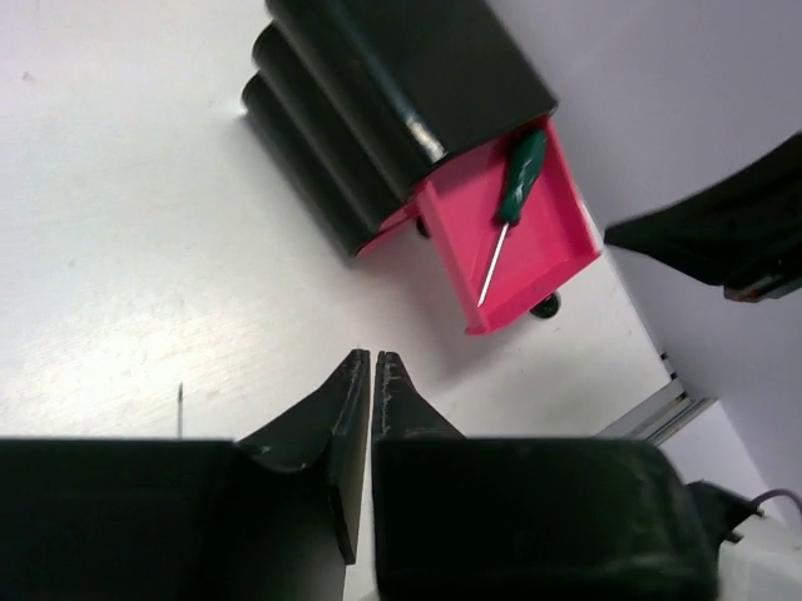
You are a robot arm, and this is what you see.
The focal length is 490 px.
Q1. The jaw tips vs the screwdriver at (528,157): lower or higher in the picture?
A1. lower

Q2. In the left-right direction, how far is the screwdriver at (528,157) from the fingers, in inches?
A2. 5.0 right

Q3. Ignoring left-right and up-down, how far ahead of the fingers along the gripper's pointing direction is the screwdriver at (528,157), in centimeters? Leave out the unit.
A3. 30.2

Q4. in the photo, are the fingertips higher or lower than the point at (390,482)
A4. higher

